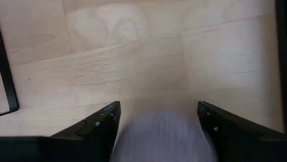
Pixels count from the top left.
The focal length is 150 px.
Query: Tool frame: the lavender puck at pixel (163, 137)'s up/down offset from the tool axis (inches)?
Result: down 1.0
Query: Sideways, where's the lavender puck at pixel (163, 137) compared to the fingertips (inches)?
Result: right 0.2
